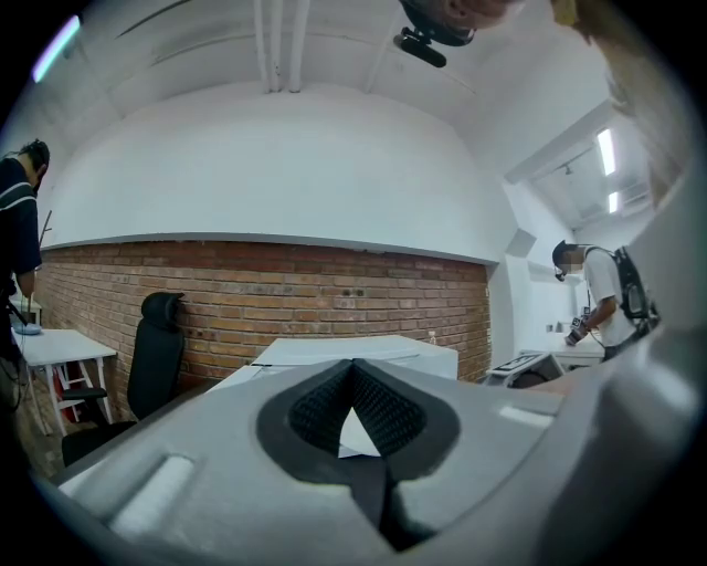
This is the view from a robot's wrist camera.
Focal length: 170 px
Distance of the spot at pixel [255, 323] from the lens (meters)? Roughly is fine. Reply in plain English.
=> The spot at pixel [255, 323] sits 0.71 meters from the camera.
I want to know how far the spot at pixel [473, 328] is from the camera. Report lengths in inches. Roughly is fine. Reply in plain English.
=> The camera sees the spot at pixel [473, 328] at a depth of 40 inches.
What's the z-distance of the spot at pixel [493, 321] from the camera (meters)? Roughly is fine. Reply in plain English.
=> Looking through the camera, the spot at pixel [493, 321] is about 1.05 meters away.
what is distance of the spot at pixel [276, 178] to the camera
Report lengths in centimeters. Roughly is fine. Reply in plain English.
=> The camera is separated from the spot at pixel [276, 178] by 72 centimeters.
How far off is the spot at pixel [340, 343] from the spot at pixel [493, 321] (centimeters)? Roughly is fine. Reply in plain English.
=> A straight line from the spot at pixel [493, 321] to the spot at pixel [340, 343] would be 125 centimeters long.
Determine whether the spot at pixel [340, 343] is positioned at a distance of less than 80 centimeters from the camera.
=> yes
